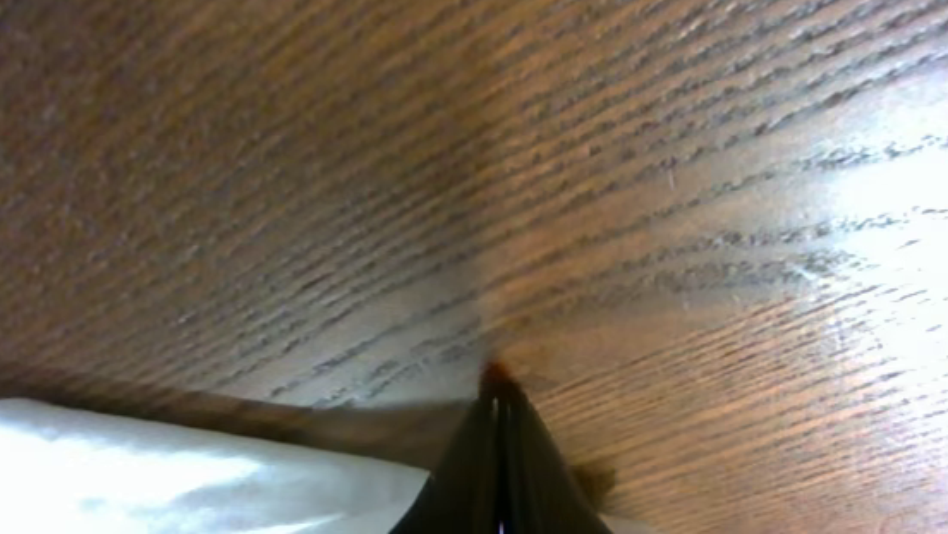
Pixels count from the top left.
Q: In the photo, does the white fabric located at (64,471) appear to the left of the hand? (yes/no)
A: yes
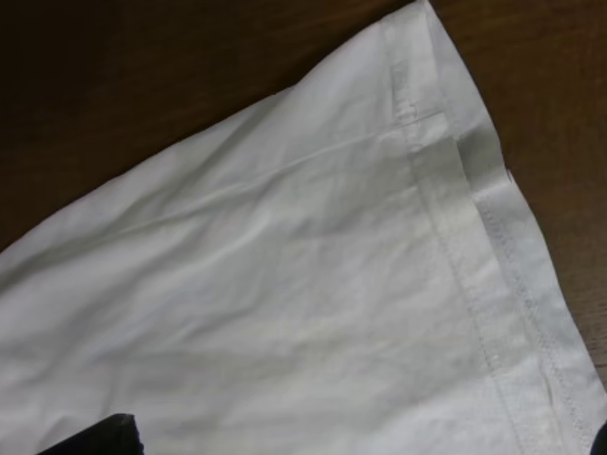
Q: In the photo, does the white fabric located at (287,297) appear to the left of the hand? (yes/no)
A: yes
